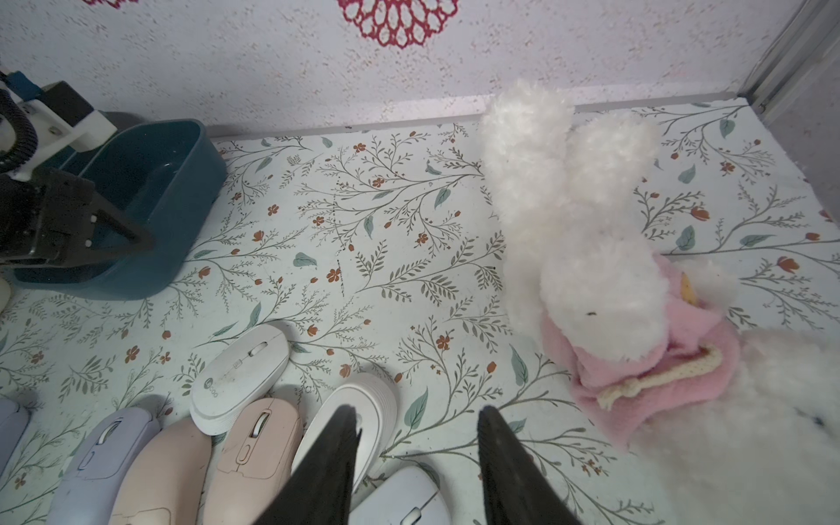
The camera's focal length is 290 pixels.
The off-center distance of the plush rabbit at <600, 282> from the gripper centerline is 7.7 cm right.
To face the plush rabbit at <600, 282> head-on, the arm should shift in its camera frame up.
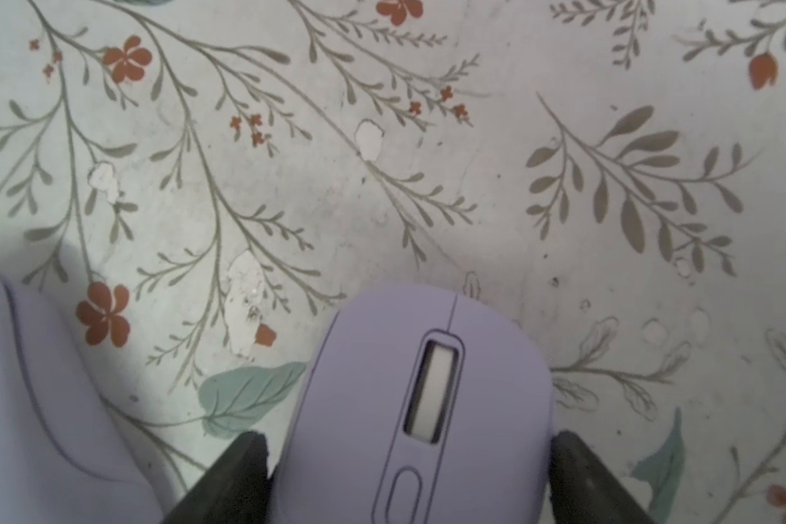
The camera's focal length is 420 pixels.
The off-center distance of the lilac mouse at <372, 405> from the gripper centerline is 0.7 cm left.
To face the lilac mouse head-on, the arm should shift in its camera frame up.
